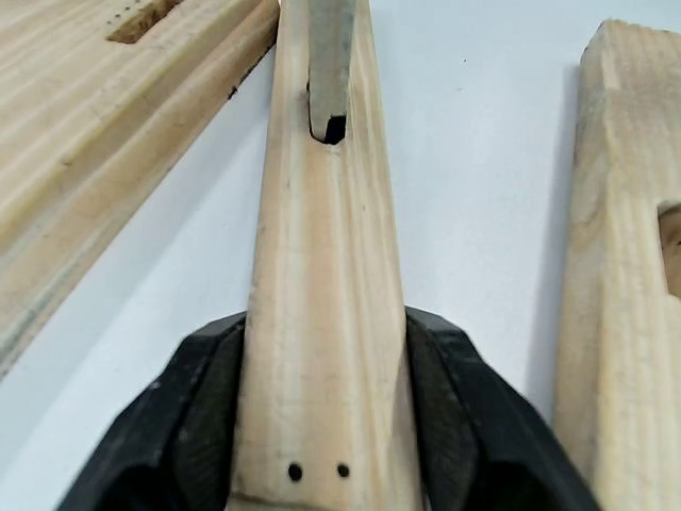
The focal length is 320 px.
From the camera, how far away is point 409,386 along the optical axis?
8.2 centimetres

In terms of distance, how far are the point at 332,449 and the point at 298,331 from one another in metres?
0.028

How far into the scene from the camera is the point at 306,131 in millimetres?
110

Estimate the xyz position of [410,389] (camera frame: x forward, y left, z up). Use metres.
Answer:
(0.081, -0.019, -0.027)

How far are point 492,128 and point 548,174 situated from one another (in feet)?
0.109

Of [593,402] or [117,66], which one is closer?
[593,402]

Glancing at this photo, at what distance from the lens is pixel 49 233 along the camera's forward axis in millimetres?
98

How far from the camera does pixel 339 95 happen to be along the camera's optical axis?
98 mm

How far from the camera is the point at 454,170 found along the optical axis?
0.451 ft

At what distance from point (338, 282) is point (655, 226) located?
0.099m

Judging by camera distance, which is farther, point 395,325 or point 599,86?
point 599,86

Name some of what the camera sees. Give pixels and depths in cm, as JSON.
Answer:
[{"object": "leg", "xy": [325, 202], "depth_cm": 9.9}]

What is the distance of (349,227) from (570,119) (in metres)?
0.134

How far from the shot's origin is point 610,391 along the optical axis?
0.249ft

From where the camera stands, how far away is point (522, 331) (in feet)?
0.348

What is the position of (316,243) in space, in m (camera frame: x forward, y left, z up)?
(0.094, 0.005, 0.012)

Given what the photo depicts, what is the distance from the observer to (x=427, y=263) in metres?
0.118
